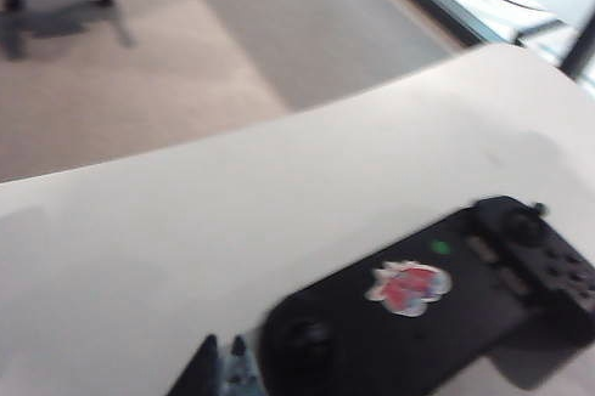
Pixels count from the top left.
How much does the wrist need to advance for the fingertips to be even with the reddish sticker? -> Estimated 7.2 inches.
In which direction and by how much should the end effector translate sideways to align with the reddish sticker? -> 3.4 inches to the right, more or less.
